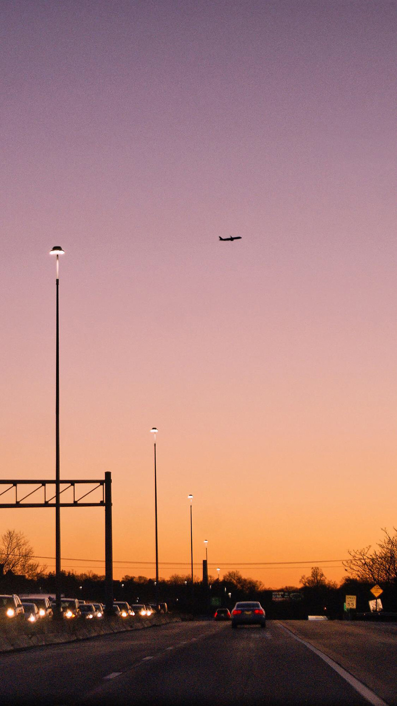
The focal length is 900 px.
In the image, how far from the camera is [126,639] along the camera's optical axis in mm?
32188

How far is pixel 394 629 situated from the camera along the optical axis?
4012 centimetres

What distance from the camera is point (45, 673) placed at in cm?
1582

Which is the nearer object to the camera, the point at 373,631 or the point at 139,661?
the point at 139,661

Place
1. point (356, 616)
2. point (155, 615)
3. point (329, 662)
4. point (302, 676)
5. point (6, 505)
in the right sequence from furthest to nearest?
1. point (356, 616)
2. point (155, 615)
3. point (6, 505)
4. point (329, 662)
5. point (302, 676)

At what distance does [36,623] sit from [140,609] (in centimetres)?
4811

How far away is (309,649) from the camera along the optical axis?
23.5 m

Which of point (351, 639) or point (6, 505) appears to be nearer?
point (351, 639)

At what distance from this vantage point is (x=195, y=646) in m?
25.3

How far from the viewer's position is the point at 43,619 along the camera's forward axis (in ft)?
106

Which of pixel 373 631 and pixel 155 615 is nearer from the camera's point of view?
pixel 373 631

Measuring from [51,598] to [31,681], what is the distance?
47177mm

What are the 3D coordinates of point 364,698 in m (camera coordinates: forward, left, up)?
(11.75, -2.17, -4.52)

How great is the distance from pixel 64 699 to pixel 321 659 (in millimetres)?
9292

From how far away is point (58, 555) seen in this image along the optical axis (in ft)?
117

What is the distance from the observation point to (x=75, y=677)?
14938 millimetres

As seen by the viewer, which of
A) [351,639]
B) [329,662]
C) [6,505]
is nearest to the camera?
[329,662]

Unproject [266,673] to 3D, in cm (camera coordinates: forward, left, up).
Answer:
(1580, -119, -564)

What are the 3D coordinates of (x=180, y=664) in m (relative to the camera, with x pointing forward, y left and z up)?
(18.12, 0.37, -6.27)

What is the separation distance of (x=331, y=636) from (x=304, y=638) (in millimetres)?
1850

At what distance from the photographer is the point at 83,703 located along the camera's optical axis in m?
11.1

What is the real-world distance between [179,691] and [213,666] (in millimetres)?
4984

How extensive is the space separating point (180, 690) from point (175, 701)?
4.81 ft
